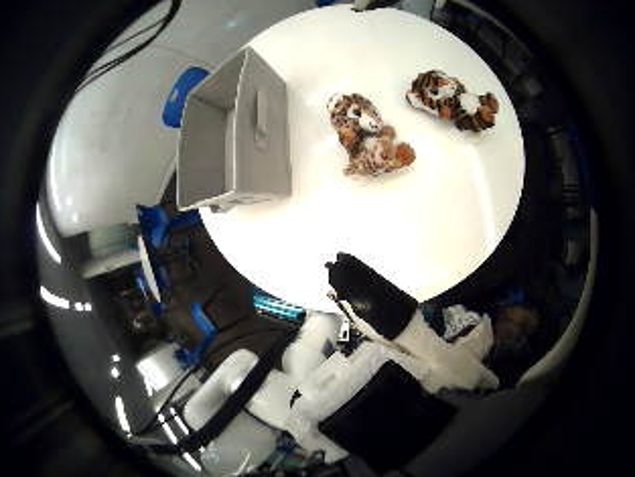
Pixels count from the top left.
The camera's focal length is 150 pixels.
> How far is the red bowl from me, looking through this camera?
No red bowl visible.
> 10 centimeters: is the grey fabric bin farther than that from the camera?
Yes.
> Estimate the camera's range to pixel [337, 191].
30.1 centimeters.
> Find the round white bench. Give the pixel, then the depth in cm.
[420, 248], 26.3 centimeters
